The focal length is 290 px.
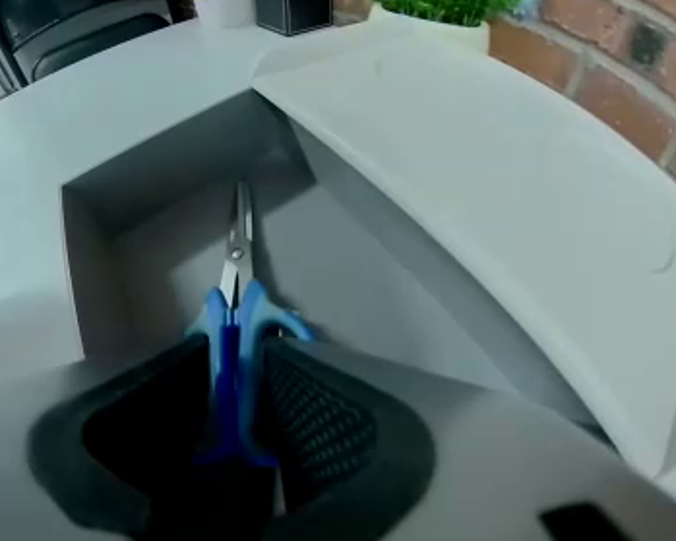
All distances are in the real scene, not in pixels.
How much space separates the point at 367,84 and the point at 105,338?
0.166 metres

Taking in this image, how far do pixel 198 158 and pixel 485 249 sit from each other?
5.85 inches

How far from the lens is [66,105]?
0.713 ft

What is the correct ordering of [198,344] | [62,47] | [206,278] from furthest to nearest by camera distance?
[62,47] → [206,278] → [198,344]

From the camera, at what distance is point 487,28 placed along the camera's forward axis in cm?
20.2

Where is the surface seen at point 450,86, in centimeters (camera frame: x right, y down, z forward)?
(6.4, -9.0, 13.6)

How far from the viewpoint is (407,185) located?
4.05 inches

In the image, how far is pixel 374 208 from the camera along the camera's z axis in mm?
145

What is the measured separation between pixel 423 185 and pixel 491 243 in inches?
1.16

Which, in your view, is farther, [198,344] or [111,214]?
[111,214]

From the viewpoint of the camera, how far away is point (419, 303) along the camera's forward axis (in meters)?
0.150

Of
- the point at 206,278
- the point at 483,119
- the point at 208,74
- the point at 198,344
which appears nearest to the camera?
the point at 198,344

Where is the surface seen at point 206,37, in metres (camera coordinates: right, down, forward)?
(-0.181, -0.350, 0.321)

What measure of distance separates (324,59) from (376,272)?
0.122m

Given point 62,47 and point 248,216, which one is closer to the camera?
point 248,216

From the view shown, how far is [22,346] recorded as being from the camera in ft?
0.360

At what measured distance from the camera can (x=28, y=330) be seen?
0.114 meters

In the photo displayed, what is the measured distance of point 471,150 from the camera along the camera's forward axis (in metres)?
0.114

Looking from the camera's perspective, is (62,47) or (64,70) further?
(62,47)

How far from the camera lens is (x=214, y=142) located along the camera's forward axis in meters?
0.147

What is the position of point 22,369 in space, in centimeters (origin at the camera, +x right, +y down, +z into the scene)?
(-16.9, 7.1, 10.7)

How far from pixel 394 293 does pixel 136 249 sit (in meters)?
0.145

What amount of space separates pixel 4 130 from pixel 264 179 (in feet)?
1.265
